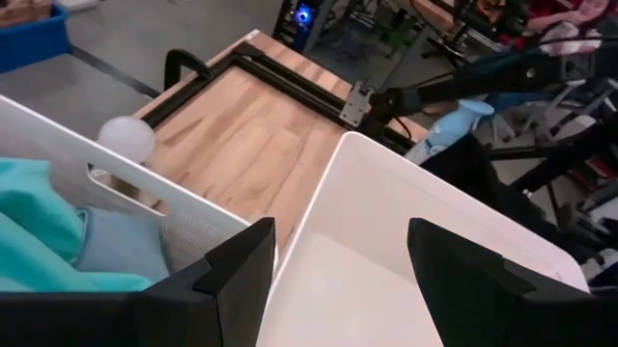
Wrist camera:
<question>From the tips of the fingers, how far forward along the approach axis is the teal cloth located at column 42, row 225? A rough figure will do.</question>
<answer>About 8cm</answer>
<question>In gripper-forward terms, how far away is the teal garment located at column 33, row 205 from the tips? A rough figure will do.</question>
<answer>About 8cm</answer>
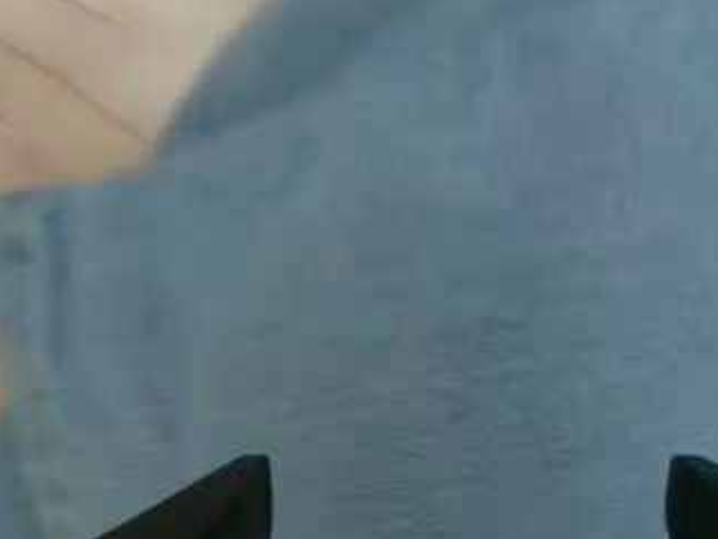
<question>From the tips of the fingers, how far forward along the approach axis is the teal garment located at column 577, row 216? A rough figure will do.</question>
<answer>About 12cm</answer>
